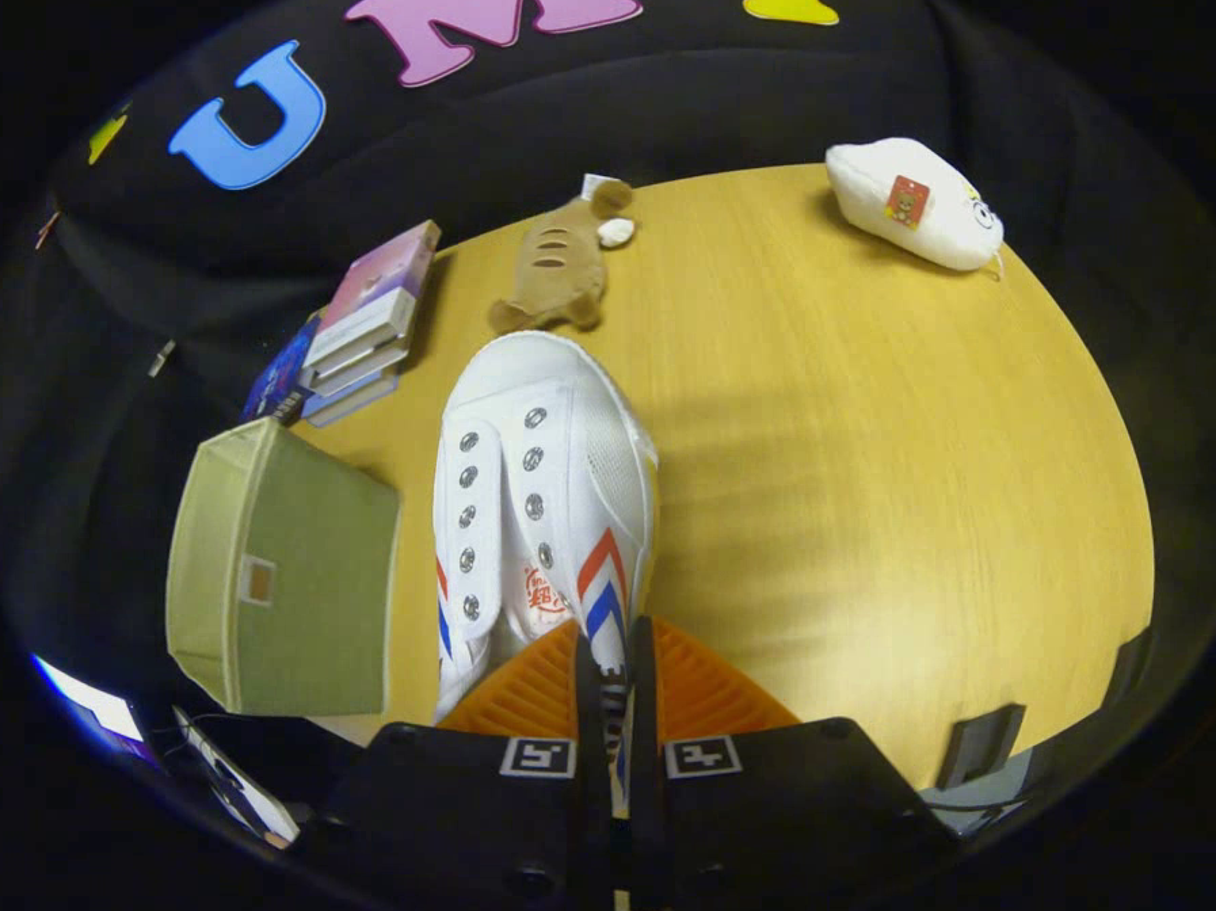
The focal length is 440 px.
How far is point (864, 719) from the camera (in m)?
0.19
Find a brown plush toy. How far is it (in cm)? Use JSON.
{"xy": [556, 274], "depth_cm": 40.4}
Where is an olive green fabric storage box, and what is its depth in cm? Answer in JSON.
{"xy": [285, 579], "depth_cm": 25.5}
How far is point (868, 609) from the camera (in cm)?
23.2
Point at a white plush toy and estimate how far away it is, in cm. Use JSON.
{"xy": [915, 202], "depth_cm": 25.7}
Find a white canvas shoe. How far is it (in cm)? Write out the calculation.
Pixel: (536, 486)
Edges: (434, 525), (654, 525)
Span in the image = 654 - 434 = 220 px
Real span ≈ 7.8 cm
Depth = focal length × real span / span in the image = 440 × 7.8 / 220 = 15.6 cm
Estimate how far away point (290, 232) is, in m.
0.57
